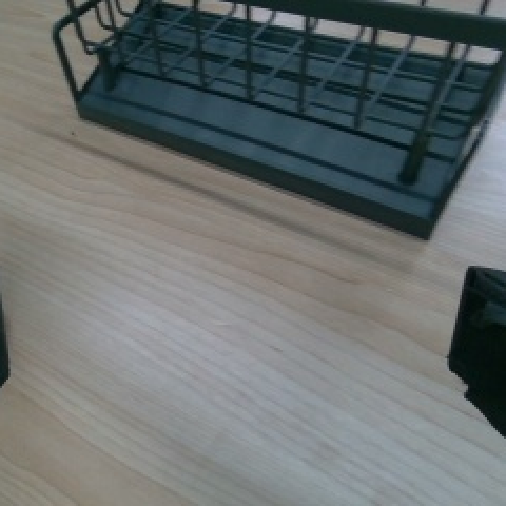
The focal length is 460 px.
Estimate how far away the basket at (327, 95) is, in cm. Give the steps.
True size ≈ 22.9 cm
Edge pixels: (87, 119), (488, 119)
Size in pixels = 488 − 87 = 401 px
Depth = focal length × true size ÷ size in pixels = 460 × 22.9 ÷ 401 = 26.3 cm
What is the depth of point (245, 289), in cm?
21.5
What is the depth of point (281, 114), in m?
0.26
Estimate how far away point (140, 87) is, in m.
0.29
